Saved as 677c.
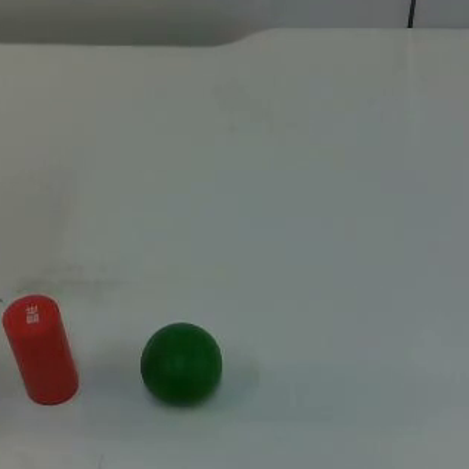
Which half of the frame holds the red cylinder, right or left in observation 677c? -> left
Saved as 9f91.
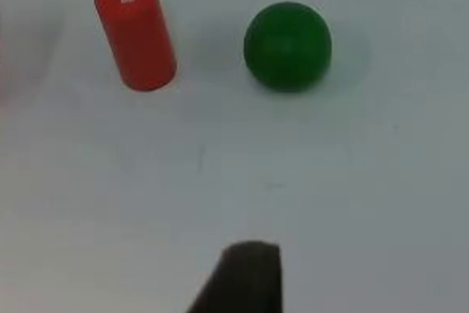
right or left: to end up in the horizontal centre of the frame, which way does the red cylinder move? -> right
